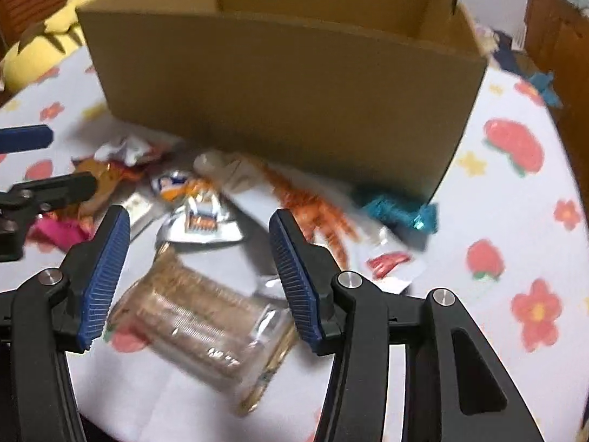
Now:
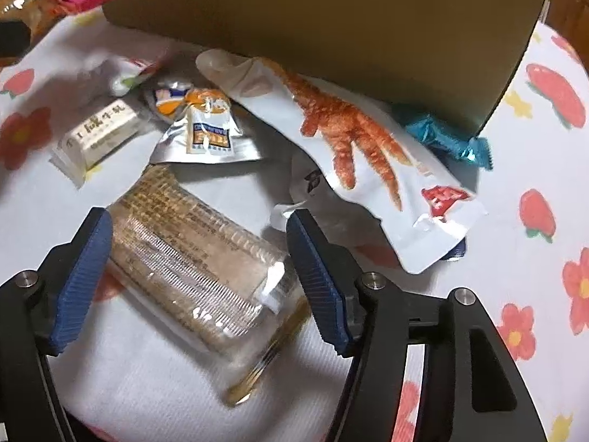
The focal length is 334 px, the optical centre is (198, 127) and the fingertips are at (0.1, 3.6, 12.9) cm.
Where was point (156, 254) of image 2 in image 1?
[176, 316]
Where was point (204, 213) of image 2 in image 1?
[207, 284]
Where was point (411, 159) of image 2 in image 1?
[362, 236]
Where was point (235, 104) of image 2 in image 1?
[223, 195]
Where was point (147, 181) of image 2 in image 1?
[161, 264]
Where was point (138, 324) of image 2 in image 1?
[165, 366]
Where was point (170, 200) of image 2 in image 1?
[181, 277]
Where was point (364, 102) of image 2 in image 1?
[328, 190]
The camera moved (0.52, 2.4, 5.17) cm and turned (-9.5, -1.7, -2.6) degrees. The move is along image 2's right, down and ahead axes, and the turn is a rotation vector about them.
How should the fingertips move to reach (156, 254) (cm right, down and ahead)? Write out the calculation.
Same point in image 1: (176, 316)
Lens distortion: too large to triangulate
Depth ≈ 11.9 cm
Right of the camera ≈ -1.6 cm
Down from the camera ≈ 4.8 cm
From the fingertips = (right, down, depth) - fingertips = (-1.6, 4.8, 11.9) - (0.1, 3.6, 12.9) = (-1.7, 1.2, -1.0) cm
Between the fingers? yes
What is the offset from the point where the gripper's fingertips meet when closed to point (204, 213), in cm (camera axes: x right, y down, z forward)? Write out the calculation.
Same point in image 1: (207, 284)
Lens distortion: too large to triangulate
Depth ≈ 12.8 cm
Right of the camera = (x - centre x) · depth / focal length = (204 - 198) · 12.8 / 334 = 0.2 cm
Down from the camera = (y - centre y) · depth / focal length = (213 - 127) · 12.8 / 334 = 3.3 cm
From the fingertips = (right, down, depth) - fingertips = (0.2, 3.3, 12.8) - (0.1, 3.6, 12.9) = (0.1, -0.3, -0.1) cm
Between the fingers? yes
